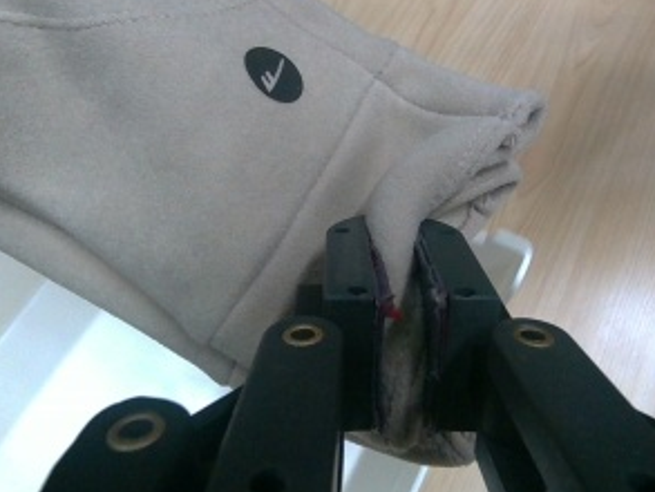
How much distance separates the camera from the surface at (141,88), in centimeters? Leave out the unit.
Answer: 13.2
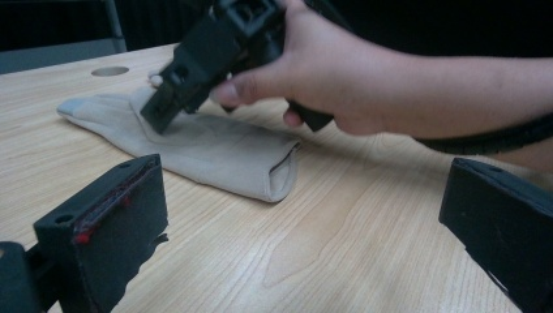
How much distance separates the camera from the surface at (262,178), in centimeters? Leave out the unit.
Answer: 21.1
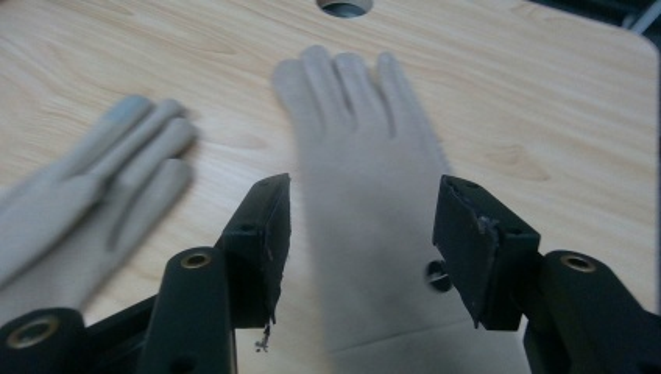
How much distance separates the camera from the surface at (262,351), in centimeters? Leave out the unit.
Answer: 15.2
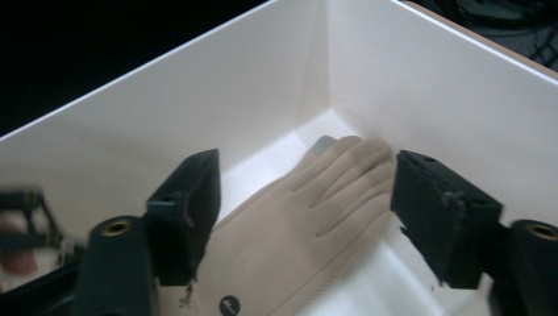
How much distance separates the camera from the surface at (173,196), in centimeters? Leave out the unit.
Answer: 6.9
